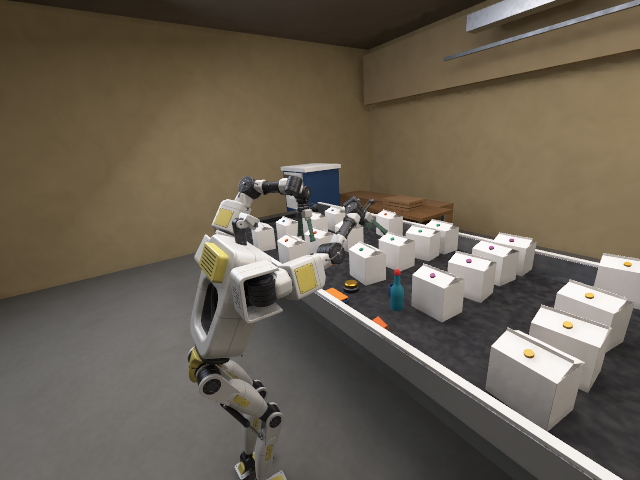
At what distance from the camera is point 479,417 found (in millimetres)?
1016

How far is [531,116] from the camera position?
4538 mm

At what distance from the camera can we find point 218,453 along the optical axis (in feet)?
6.251

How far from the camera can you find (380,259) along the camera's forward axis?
2102 mm

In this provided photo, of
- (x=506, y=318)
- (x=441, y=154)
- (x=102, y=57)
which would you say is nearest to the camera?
(x=506, y=318)

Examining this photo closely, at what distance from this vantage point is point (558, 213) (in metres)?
4.534

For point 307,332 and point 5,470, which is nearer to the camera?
point 5,470

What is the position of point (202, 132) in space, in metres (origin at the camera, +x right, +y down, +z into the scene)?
(-2.098, -1.919, 5.291)

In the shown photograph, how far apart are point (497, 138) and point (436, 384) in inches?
202.78

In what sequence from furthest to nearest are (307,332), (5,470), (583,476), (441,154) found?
(441,154) → (307,332) → (5,470) → (583,476)

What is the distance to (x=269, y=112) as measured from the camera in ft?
19.303

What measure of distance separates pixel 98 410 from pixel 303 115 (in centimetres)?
580.6

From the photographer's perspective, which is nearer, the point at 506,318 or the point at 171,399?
the point at 506,318

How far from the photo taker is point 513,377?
1070mm

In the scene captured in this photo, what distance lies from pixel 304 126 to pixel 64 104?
397.9 cm

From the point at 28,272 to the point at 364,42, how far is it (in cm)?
730.6

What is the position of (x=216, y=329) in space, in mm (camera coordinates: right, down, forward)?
(-414, 358, 1186)

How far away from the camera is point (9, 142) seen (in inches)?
157.45

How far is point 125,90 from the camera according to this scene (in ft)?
14.958

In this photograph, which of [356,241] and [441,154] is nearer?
[356,241]

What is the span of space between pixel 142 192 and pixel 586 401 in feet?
18.810

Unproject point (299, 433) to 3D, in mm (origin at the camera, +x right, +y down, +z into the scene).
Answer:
(-138, 1306, 2000)

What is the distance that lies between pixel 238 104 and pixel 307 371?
16.158 ft
